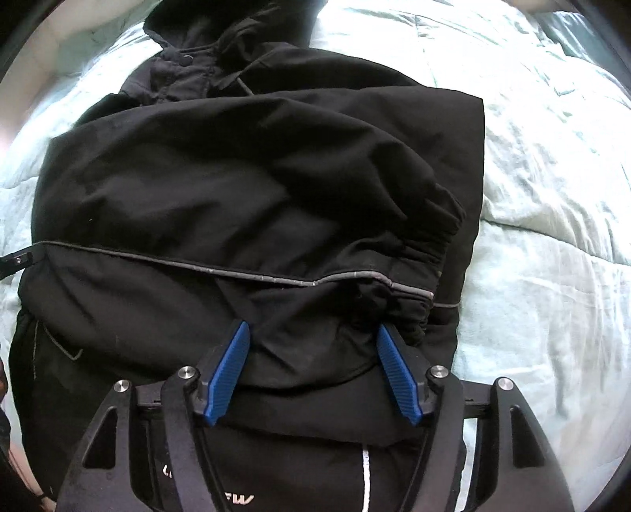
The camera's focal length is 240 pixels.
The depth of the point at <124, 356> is 9 cm.
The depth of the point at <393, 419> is 10 cm.
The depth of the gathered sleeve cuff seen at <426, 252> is 10 cm.
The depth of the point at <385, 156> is 9 cm.
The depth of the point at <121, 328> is 10 cm.
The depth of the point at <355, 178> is 10 cm.
